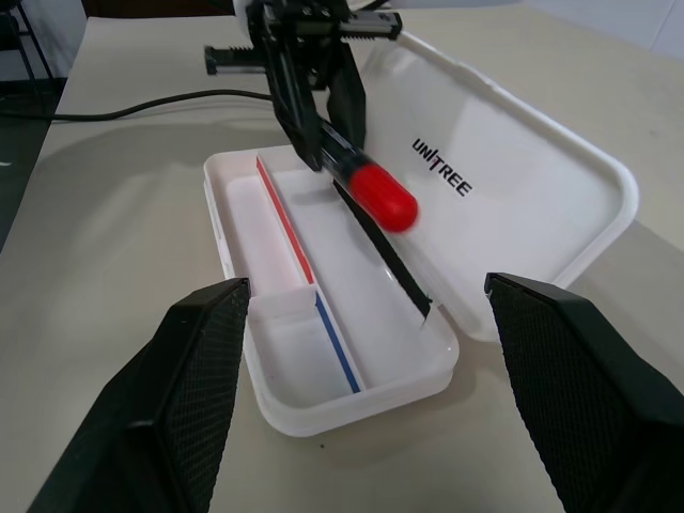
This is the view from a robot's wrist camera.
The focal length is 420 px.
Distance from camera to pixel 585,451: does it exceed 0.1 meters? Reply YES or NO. NO
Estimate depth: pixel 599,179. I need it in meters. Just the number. 0.15
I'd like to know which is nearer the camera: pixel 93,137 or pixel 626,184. pixel 626,184
